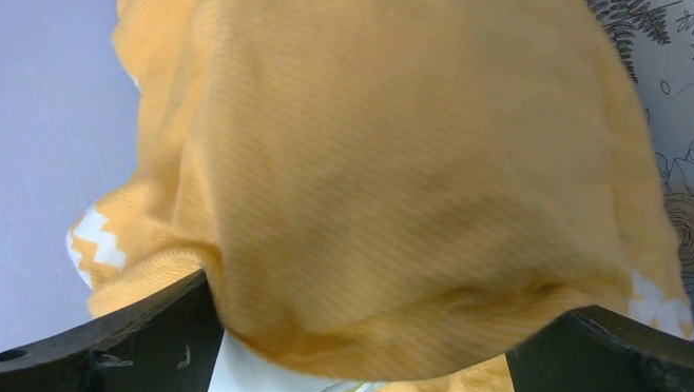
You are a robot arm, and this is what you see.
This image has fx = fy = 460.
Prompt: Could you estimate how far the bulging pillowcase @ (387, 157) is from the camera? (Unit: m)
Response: 0.121 metres.

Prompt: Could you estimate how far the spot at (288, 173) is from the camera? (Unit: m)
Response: 0.126 metres.

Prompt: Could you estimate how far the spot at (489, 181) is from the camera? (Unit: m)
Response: 0.116 metres.

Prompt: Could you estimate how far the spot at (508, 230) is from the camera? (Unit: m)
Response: 0.112 metres.

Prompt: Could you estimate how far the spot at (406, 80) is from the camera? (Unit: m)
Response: 0.126 metres.

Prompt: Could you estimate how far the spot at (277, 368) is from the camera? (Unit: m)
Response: 0.135 metres.

